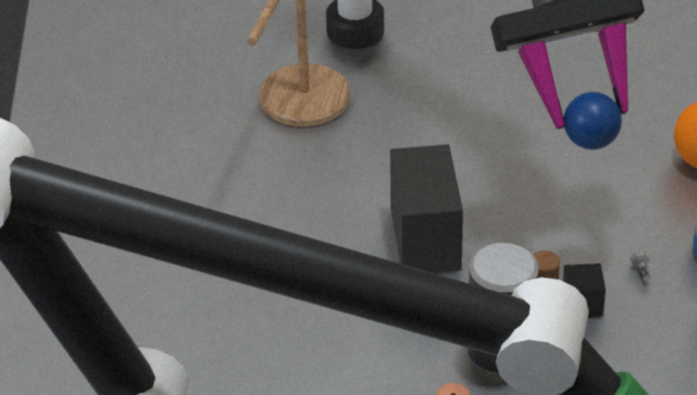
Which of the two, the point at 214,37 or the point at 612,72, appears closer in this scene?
the point at 612,72

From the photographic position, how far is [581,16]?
1899 mm

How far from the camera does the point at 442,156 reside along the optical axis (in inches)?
80.34

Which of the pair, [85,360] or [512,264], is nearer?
[85,360]

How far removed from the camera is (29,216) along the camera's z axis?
1.538m

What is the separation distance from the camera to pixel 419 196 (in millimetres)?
1997

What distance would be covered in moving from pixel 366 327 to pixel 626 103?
1.128 ft

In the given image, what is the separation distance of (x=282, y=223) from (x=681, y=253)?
0.422 metres

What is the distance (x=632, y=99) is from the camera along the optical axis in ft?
7.333

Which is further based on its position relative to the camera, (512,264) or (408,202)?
(408,202)

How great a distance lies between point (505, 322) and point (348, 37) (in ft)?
2.569

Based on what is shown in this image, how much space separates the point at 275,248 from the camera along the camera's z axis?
5.108 ft

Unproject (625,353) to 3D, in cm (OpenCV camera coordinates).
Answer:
(27.5, 15.4, 194.6)

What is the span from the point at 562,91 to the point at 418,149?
0.272 meters

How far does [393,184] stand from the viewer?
2049mm

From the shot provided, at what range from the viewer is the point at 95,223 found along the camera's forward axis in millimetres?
1537

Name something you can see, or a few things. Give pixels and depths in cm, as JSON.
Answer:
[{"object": "cube", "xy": [588, 285], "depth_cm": 196.5}, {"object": "bolt", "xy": [641, 263], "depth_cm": 202.0}]

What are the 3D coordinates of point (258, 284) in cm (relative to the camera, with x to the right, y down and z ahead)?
(-7.2, 6.9, 156.6)
